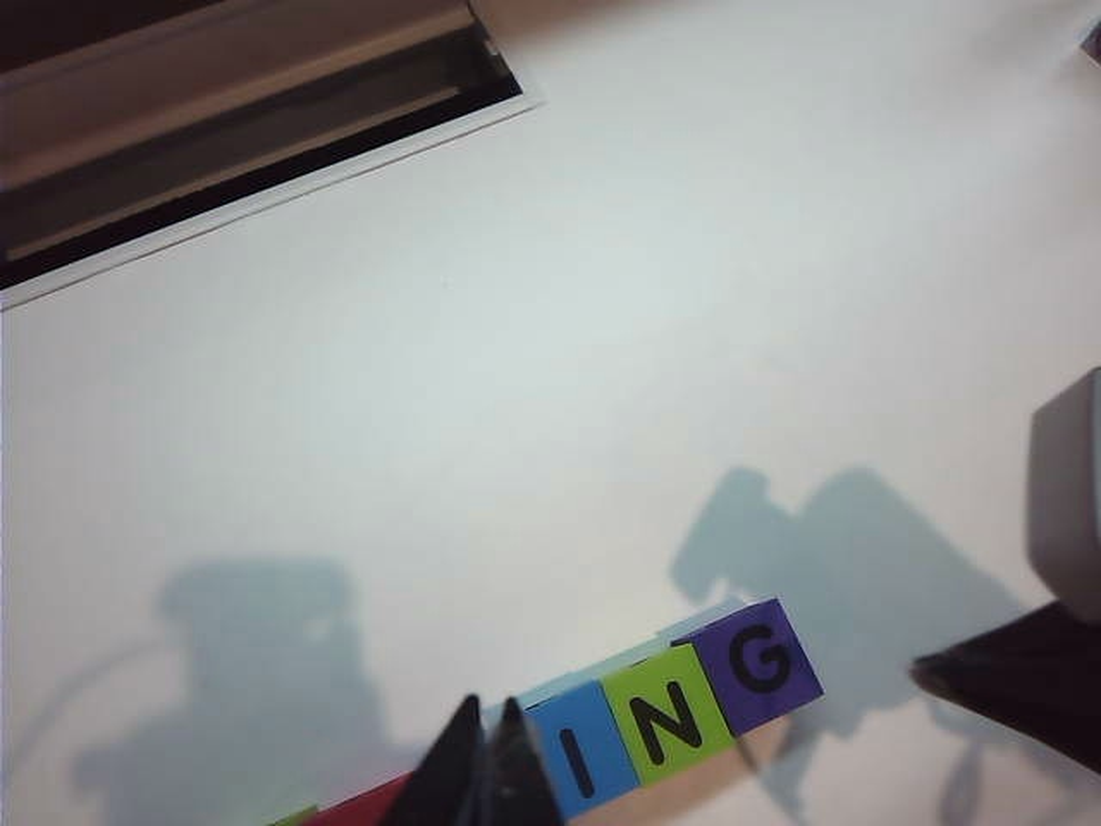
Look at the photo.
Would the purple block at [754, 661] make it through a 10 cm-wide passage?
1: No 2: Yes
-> 2
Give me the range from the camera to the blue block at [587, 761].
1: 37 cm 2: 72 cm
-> 1
